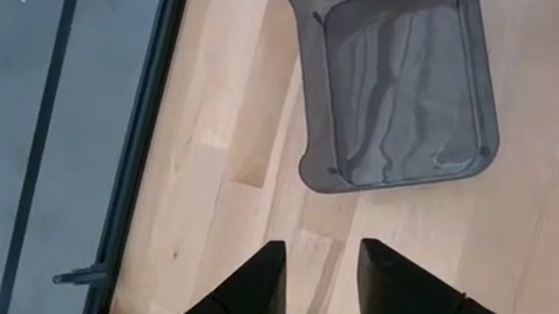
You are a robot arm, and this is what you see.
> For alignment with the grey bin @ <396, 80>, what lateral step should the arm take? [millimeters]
90 mm to the right or so.
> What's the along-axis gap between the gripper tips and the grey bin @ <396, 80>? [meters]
I'd say 0.306 m.
